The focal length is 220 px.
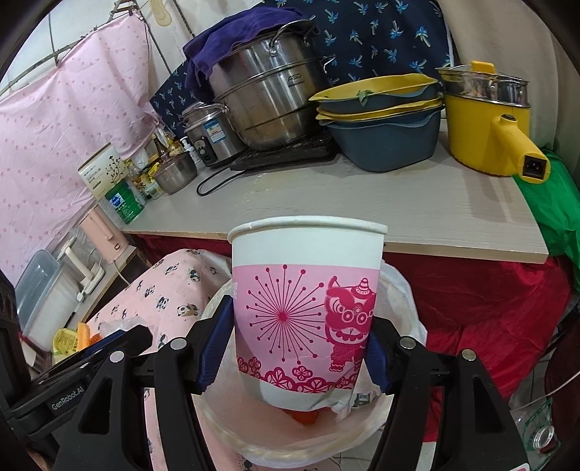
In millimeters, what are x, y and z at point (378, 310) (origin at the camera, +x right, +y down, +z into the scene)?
(92, 71, 218)

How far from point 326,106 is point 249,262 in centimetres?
31.2

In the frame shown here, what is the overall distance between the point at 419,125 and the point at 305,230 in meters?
0.287

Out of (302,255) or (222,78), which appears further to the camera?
(222,78)

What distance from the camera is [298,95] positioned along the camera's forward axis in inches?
15.66

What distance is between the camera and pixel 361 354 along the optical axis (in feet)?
0.291

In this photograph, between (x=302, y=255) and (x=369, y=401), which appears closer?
(x=302, y=255)

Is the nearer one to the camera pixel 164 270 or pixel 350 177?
pixel 350 177

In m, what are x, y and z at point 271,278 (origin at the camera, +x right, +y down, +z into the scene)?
(-0.008, 0.014, 0.092)

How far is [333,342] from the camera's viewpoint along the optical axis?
0.085m

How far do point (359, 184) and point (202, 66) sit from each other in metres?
0.380

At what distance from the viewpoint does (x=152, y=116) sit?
3.222ft

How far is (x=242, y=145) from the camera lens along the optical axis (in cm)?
70.5

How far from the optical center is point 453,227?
20.6 centimetres

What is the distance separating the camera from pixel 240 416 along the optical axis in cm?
18.9

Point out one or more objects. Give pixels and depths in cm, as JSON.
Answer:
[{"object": "trash bin", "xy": [232, 427], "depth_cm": 15.8}, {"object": "paper cup", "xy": [308, 308], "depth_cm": 8.6}]

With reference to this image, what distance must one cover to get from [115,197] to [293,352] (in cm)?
105.0

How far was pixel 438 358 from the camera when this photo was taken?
2.57 inches
